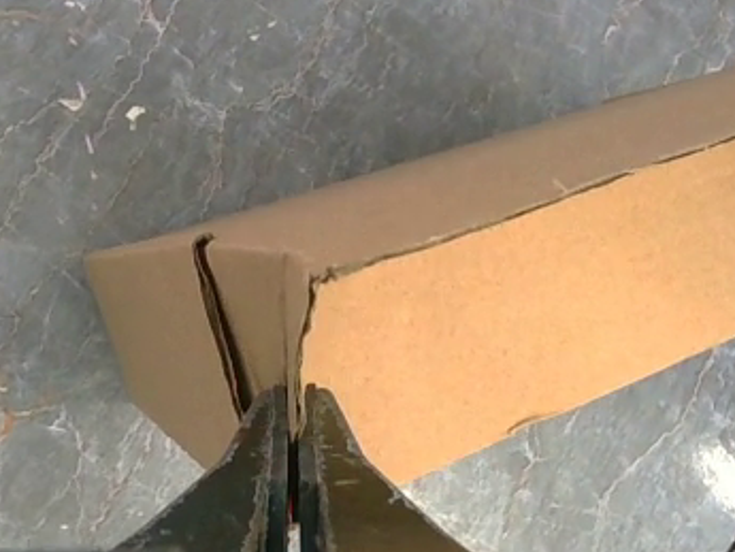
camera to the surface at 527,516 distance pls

0.387 meters

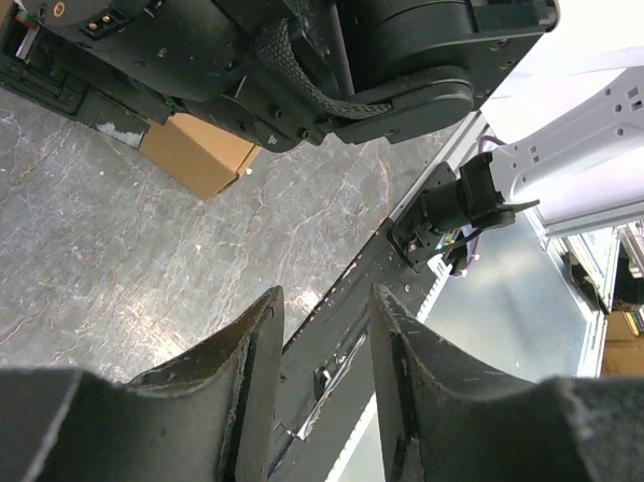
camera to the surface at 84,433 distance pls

0.038 meters

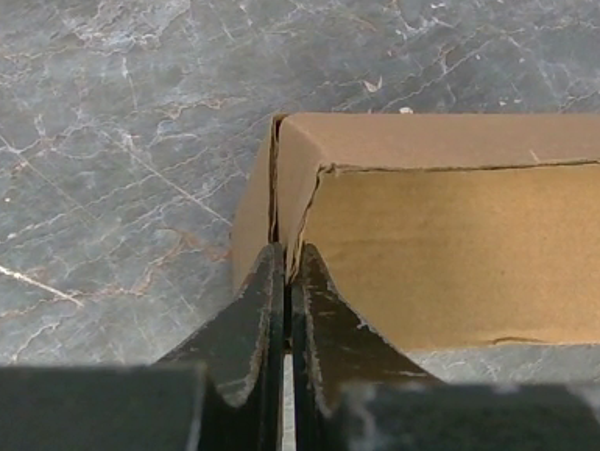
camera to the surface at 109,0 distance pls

0.340 meters

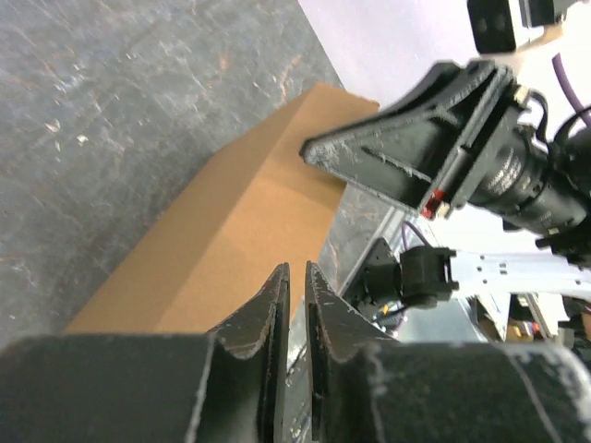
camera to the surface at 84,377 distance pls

0.032 meters

